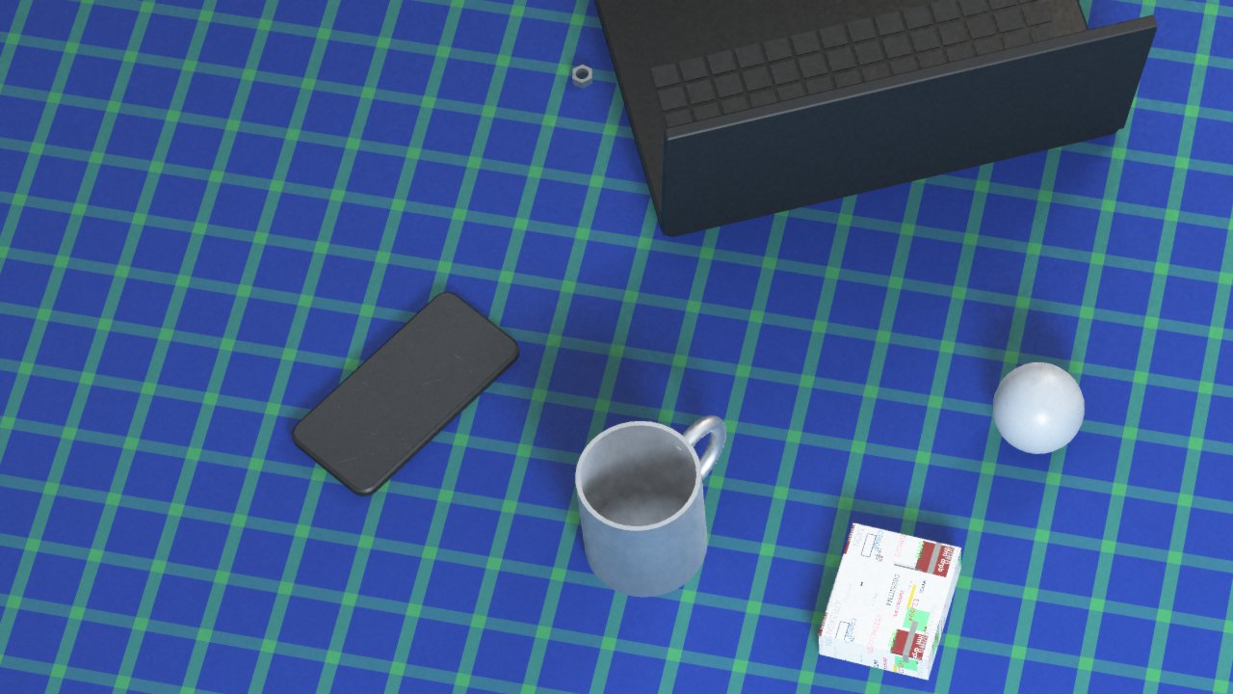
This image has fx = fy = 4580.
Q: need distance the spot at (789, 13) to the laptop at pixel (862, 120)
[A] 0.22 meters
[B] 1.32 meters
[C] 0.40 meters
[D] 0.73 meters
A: [A] 0.22 meters
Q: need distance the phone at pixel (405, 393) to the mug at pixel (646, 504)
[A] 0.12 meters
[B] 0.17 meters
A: [B] 0.17 meters
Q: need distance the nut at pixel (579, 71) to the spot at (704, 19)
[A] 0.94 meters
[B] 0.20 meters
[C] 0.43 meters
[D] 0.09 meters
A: [D] 0.09 meters
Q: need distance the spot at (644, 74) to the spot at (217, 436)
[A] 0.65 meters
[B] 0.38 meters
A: [B] 0.38 meters
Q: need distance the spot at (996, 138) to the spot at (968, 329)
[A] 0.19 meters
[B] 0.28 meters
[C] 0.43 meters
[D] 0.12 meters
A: [D] 0.12 meters
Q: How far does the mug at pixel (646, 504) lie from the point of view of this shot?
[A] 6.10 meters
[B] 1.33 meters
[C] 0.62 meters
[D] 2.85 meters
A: [D] 2.85 meters
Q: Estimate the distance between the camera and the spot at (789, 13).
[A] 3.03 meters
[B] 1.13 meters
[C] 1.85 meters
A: [A] 3.03 meters
